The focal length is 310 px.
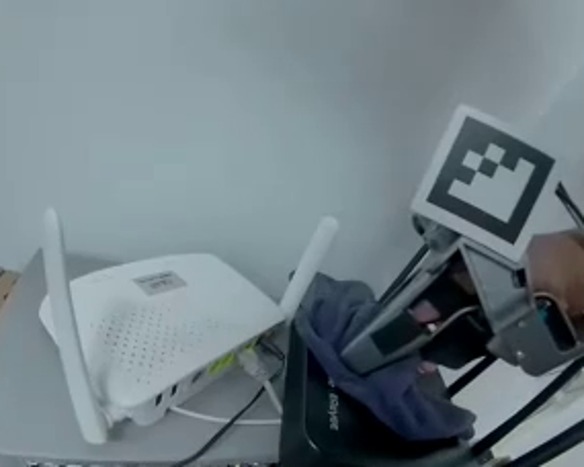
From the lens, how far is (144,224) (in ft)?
1.202

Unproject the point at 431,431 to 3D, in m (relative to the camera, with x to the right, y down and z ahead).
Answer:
(0.102, 0.143, 0.180)

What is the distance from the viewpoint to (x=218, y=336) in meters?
0.226

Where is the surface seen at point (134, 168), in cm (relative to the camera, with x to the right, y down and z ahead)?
(-16.7, -7.5, 33.8)

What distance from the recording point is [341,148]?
35.6 centimetres

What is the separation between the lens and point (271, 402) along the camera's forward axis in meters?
0.223

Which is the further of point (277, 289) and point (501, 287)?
point (277, 289)

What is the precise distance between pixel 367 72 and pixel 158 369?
12.95 inches

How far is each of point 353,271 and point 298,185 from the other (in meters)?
0.147

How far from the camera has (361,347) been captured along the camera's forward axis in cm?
19.6

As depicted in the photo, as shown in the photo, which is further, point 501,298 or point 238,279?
point 238,279

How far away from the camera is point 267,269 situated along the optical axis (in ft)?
1.351

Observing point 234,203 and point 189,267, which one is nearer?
point 189,267

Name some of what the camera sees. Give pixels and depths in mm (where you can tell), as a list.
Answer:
- black router [349,445]: 164 mm
- grey box [5,416]
- white wall [207,27]
- dark blue cloth [388,394]: 190 mm

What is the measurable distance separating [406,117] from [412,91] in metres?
0.030

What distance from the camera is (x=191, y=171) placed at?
13.74 inches

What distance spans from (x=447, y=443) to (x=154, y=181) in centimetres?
39.4

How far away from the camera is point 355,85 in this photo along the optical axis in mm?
327
